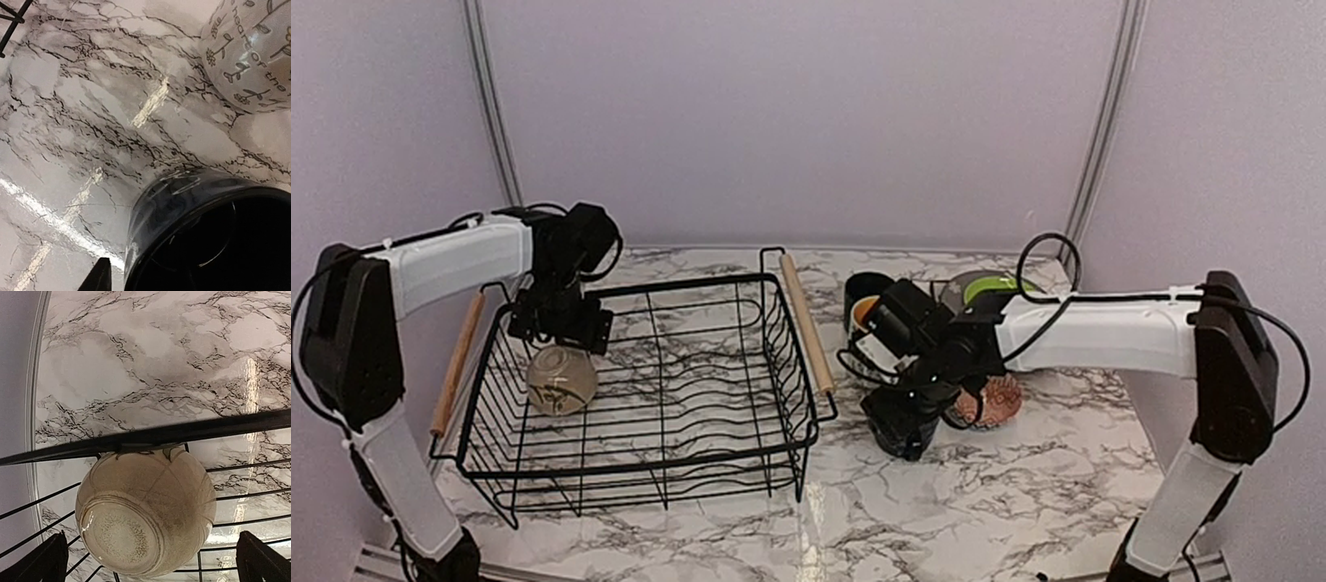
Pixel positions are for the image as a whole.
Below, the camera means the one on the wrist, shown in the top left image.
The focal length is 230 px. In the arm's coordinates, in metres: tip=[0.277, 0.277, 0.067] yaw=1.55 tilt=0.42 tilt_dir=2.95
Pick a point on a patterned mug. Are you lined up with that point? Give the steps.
Patterned mug: at (275, 49)
Where the gripper would land: (141, 266)
Offset right in the picture ≈ 0.053 m
Offset up in the picture ≈ 0.093 m
Picture right, in the arm's axes = (cos(yaw), sin(yaw)) = (cos(1.55), sin(1.55)) = (0.021, 1.000)
Picture up, in the arm's axes = (-sin(yaw), cos(yaw)) = (-1.000, 0.021)
Move = offset right · picture right + offset up · picture up = 0.053 · (0.021, 1.000) + 0.093 · (-1.000, 0.021) = (-0.092, 0.055) m
Goal = tip + move = (0.277, 0.277) + (-0.092, 0.055) = (0.185, 0.332) m
Distance to move = √((-0.092)² + 0.055²) = 0.107 m
Lined up (within 0.02 m)? 0.107 ≥ 0.02, so no
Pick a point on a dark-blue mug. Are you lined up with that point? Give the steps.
Dark-blue mug: at (223, 245)
Where the gripper would land: (141, 266)
Offset right in the picture ≈ 0.064 m
Offset up in the picture ≈ -0.020 m (as if seen from straight overhead; perspective puts the point's pixel above the landing spot)
Picture right, in the arm's axes = (cos(yaw), sin(yaw)) = (cos(1.55), sin(1.55)) = (0.021, 1.000)
Picture up, in the arm's axes = (-sin(yaw), cos(yaw)) = (-1.000, 0.021)
Move = offset right · picture right + offset up · picture up = 0.064 · (0.021, 1.000) + (-0.020) · (-1.000, 0.021) = (0.021, 0.064) m
Goal = tip + move = (0.277, 0.277) + (0.021, 0.064) = (0.298, 0.341) m
Distance to move = √(0.021² + 0.064²) = 0.067 m
Lined up (within 0.02 m)? 0.067 ≥ 0.02, so no
